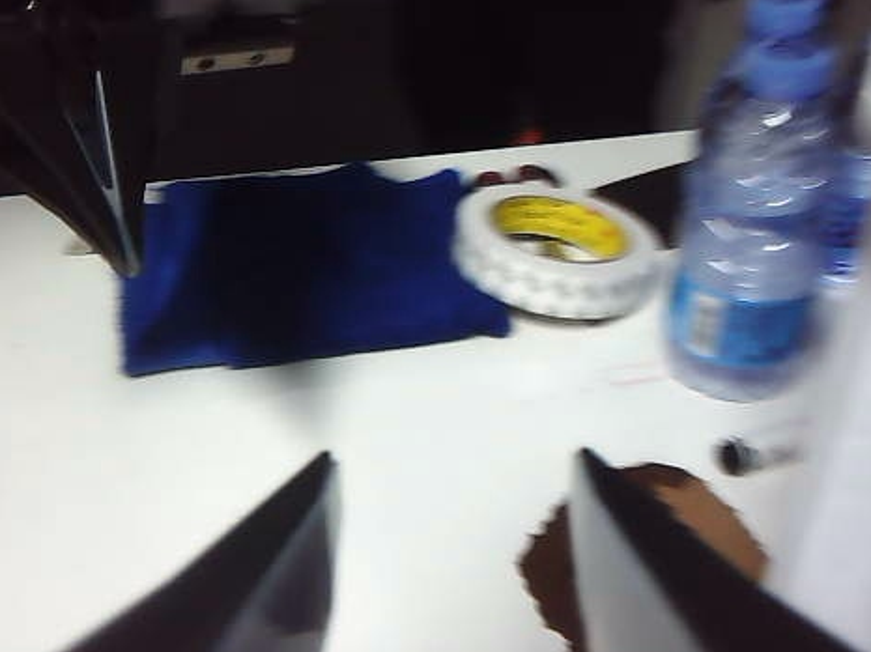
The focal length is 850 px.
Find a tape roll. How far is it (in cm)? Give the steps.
Pixel: (602, 245)
Endpoints: (456, 238), (656, 267)
Apparent span = √((656 − 456)² + (267 − 238)²) = 202 px
Real span ≈ 11.2 cm
Depth = focal length × real span / apparent span = 850 × 11.2 / 202 = 47.1 cm
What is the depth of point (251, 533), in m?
0.083
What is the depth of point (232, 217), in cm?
53.2
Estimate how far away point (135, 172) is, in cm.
26.4
